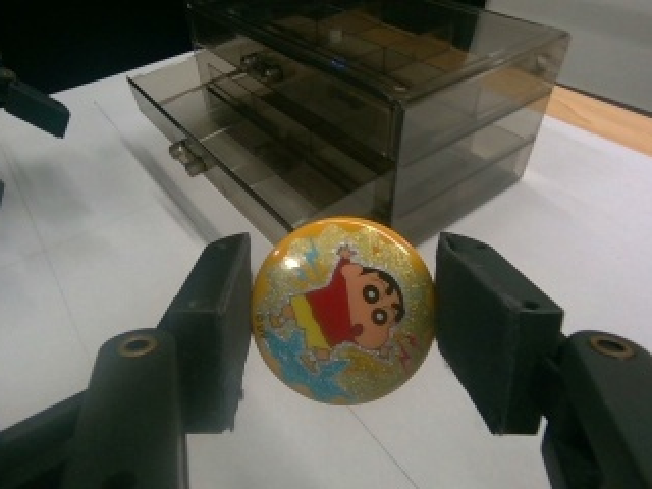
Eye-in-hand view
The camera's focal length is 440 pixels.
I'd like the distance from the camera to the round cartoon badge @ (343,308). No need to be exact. 9 cm
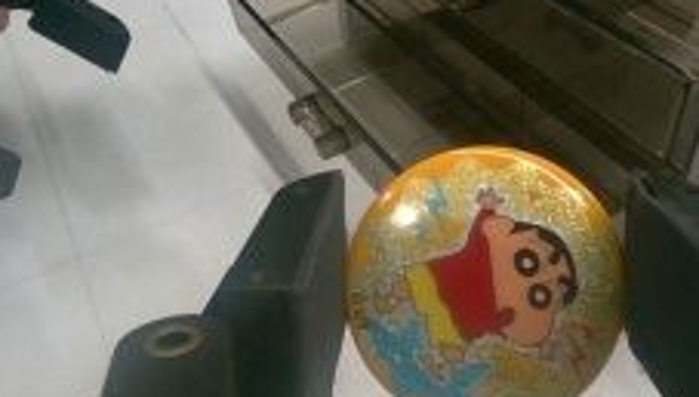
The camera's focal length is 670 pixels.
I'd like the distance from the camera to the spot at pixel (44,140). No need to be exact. 35 cm
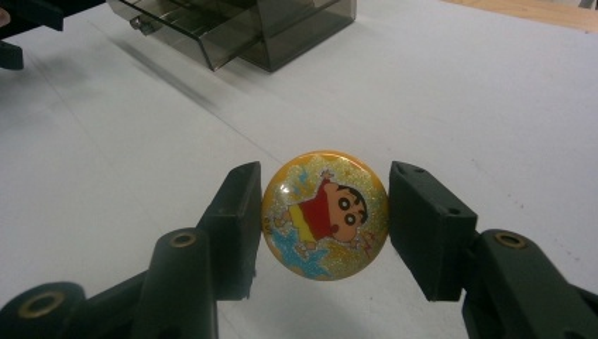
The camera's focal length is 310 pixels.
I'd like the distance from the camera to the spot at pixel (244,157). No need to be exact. 23 cm
